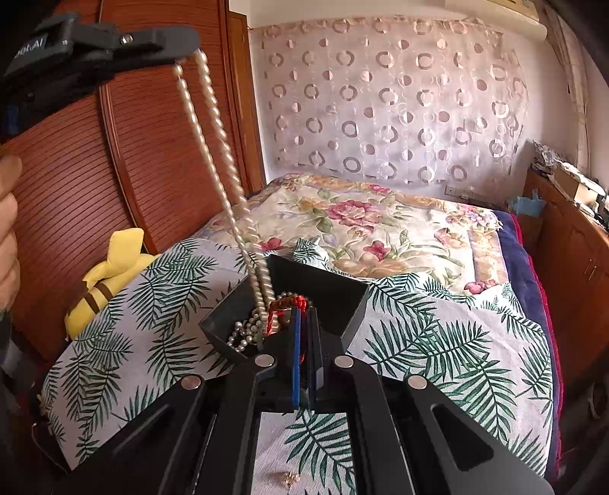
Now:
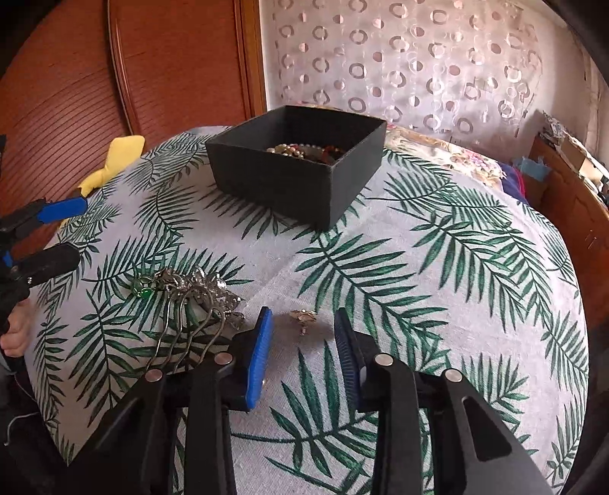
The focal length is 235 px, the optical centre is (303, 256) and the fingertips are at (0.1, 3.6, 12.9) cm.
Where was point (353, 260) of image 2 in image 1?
[329, 433]
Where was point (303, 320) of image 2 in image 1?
[289, 481]
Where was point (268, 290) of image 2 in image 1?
[266, 455]
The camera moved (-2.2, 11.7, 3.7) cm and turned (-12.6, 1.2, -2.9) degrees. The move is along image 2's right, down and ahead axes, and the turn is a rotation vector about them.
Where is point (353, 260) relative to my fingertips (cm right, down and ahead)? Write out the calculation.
Same point in image 1: (329, 433)
Lens distortion: too large to triangulate
Depth ≈ 15.9 cm
Right of the camera = (x − centre x) × depth / focal length = (353 − 303) × 15.9 / 235 = 3.4 cm
Down from the camera = (y − centre y) × depth / focal length = (260 − 256) × 15.9 / 235 = 0.3 cm
From the fingertips = (right, down, depth) − fingertips = (3.4, 0.3, 15.9) − (0.1, 3.6, 12.9) = (3.3, -3.3, 3.0) cm
Between the fingers? no
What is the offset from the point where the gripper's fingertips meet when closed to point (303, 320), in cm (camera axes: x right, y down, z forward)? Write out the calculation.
Same point in image 1: (289, 481)
Lens distortion: too large to triangulate
Depth ≈ 13.1 cm
Right of the camera = (x − centre x) × depth / focal length = (303 − 303) × 13.1 / 235 = 0.0 cm
Down from the camera = (y − centre y) × depth / focal length = (320 − 256) × 13.1 / 235 = 3.6 cm
From the fingertips = (right, down, depth) − fingertips = (0.0, 3.6, 13.1) − (0.1, 3.6, 12.9) = (-0.1, 0.0, 0.2) cm
Between the fingers? yes
